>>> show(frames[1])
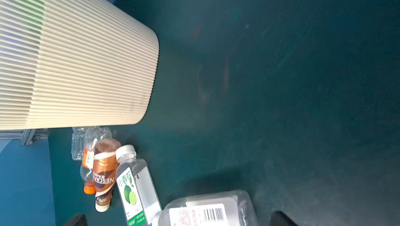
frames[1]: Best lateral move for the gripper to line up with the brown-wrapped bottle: left.
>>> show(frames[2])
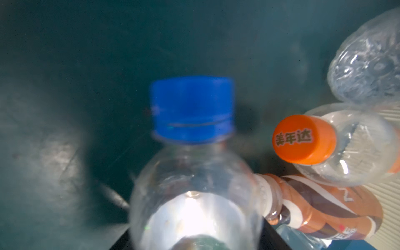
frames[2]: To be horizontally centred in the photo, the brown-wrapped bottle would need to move left.
